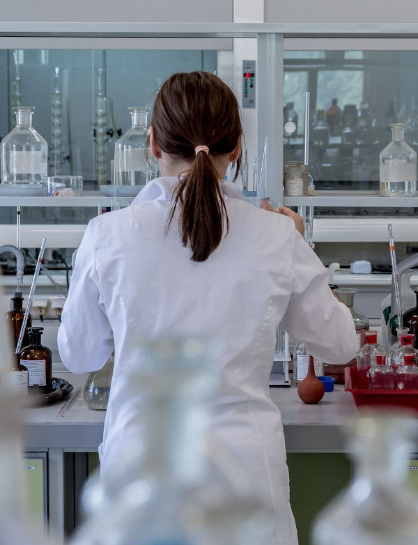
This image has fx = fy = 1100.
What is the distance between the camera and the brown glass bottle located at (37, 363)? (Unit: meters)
Approximately 2.765 meters
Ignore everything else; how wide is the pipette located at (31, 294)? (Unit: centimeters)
Approximately 0.7 centimeters
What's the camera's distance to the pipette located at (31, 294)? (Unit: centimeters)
Approximately 284.6 centimeters
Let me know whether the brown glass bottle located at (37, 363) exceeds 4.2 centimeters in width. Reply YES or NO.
YES
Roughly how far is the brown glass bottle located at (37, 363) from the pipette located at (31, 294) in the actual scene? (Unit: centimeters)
Approximately 19.2 centimeters
